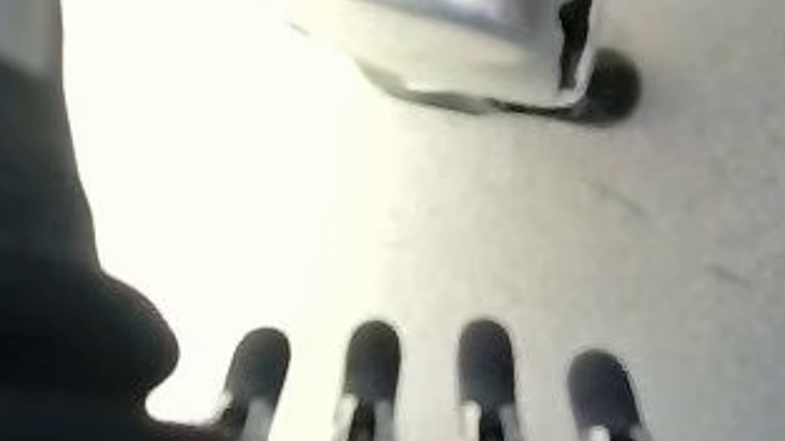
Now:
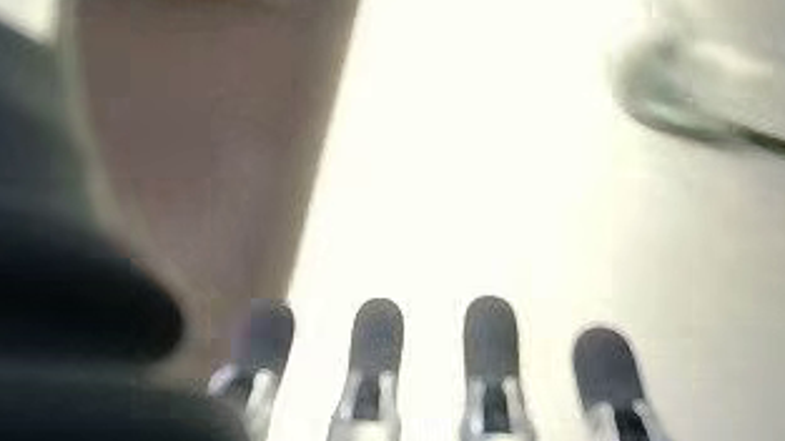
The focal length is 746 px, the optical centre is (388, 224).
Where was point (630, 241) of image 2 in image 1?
[369, 218]
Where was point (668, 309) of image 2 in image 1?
[417, 283]
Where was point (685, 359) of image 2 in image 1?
[441, 332]
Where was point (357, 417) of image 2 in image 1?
on the gripper
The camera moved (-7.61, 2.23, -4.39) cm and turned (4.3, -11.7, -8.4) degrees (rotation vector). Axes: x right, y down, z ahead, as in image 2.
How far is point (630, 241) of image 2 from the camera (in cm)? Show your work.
Same point in image 1: (369, 218)
Lens distortion: small
Corrected for the turn = (369, 218) rotated by (-4.3, 11.7, 8.4) degrees = (519, 283)
Shift in x = 519 - 630 = -111 px
Pixels from centre = 519 - 388 = 131 px
Depth = (focal length * move right - pixels from centre * move ahead) / shift = (746 * (-7.61) - 131 * (-4.39)) / (-111) = (-5677.06 - (-575.09)) / (-111) = -5101.97 / (-111) = 46.0 cm
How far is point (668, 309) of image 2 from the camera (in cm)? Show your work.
Same point in image 1: (417, 283)
Lens distortion: small
Corrected for the turn = (417, 283) rotated by (-4.3, 11.7, 8.4) degrees = (560, 357)
Shift in x = 560 - 668 = -108 px
Pixels from centre = 560 - 388 = 172 px
Depth = (focal length * move right - pixels from centre * move ahead) / shift = (746 * (-7.61) - 172 * (-4.39)) / (-108) = (-5677.06 - (-755.08)) / (-108) = -4921.98 / (-108) = 45.6 cm
